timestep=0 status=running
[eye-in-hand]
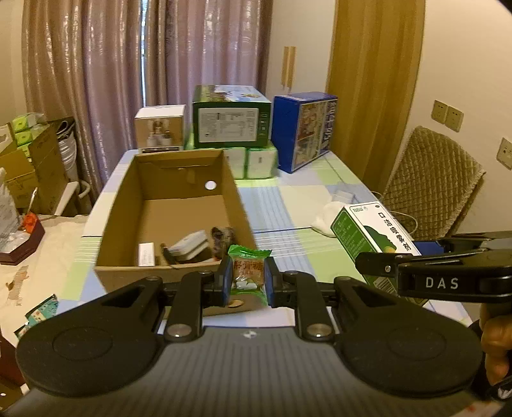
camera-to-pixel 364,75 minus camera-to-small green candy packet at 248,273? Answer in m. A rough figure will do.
0.66 m

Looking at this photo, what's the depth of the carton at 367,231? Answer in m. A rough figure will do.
0.19 m

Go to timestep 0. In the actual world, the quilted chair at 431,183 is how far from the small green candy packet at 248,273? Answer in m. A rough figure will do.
1.03 m

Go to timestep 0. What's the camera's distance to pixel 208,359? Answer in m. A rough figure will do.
0.05 m

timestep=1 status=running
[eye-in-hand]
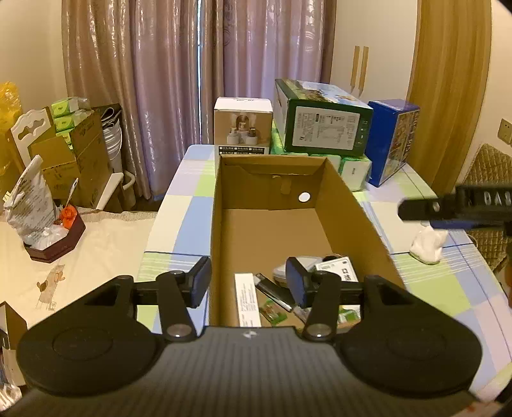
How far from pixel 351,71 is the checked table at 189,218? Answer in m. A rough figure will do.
1.10 m

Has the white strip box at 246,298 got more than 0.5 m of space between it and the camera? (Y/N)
N

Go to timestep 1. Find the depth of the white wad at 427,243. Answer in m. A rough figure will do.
0.40 m

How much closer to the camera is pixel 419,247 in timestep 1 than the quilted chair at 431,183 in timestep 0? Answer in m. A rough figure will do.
0.39 m

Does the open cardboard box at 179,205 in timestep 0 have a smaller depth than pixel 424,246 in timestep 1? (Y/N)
N

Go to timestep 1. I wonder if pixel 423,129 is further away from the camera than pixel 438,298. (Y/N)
Y

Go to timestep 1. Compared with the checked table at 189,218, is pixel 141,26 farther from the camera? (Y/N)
Y

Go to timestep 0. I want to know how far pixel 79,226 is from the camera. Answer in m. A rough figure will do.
0.83 m

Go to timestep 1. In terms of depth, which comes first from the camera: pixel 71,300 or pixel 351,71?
pixel 71,300

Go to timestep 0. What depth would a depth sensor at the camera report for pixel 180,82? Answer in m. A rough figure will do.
1.39 m

